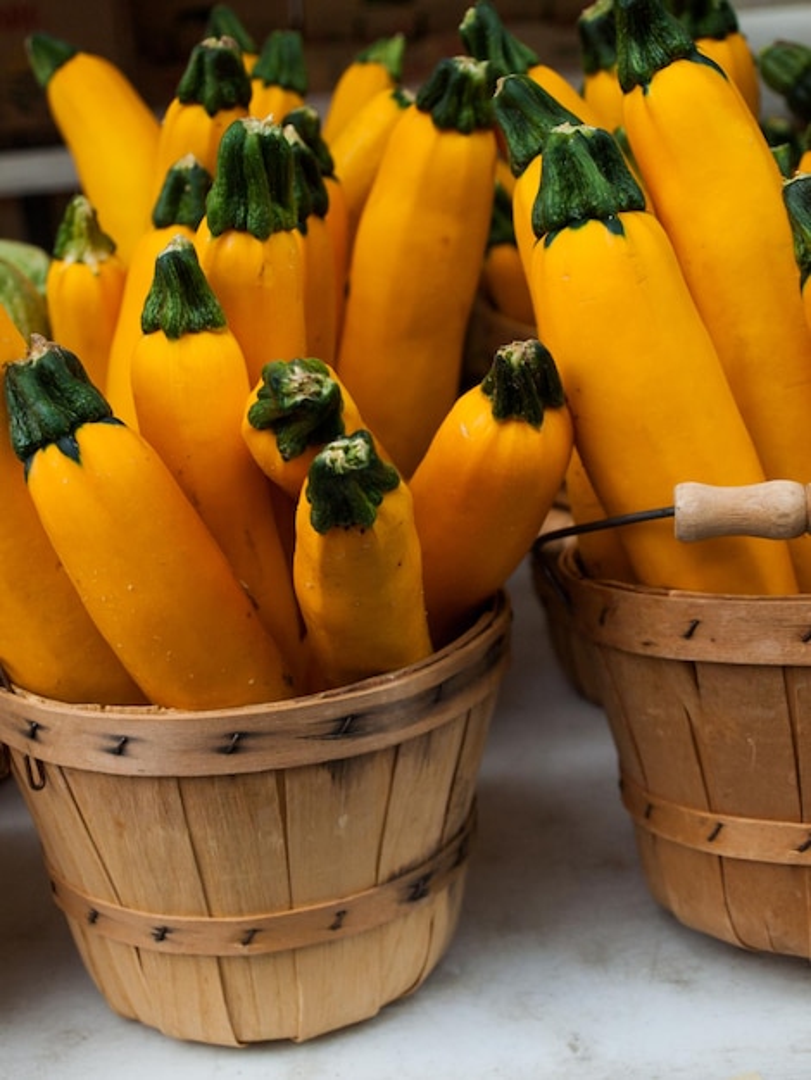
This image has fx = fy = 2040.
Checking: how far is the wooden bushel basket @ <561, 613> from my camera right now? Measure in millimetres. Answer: about 1016 mm
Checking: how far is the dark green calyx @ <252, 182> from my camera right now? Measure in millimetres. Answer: about 809 mm
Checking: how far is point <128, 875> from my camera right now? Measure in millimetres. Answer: about 790 mm
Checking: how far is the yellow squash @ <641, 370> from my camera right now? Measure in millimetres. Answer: about 782 mm
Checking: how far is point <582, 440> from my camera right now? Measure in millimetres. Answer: about 810 mm
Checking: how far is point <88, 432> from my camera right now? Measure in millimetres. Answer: about 755 mm
